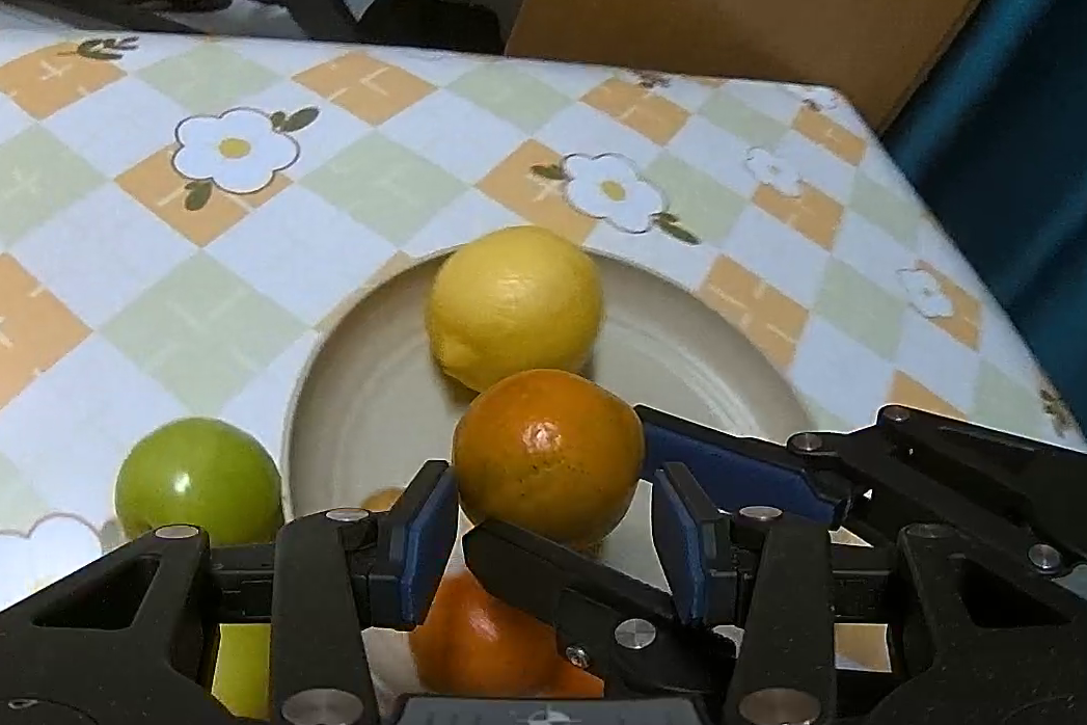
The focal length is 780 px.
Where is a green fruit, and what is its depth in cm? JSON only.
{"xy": [193, 480], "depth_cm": 18.0}
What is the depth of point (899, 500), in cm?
15.1
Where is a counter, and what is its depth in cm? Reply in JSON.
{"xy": [51, 237], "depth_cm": 25.3}
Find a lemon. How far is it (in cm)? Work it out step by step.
Pixel: (518, 305)
Opposite edges: (426, 323), (602, 287)
Apparent size = √((602 - 426)² + (323 - 287)²) = 180 px
Real size ≈ 6.0 cm
Depth = focal length · real size / apparent size = 780 · 6.0 / 180 = 26.0 cm
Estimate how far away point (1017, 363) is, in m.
0.42
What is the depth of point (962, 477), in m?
0.16
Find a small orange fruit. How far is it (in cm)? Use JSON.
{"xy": [486, 636], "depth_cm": 19.0}
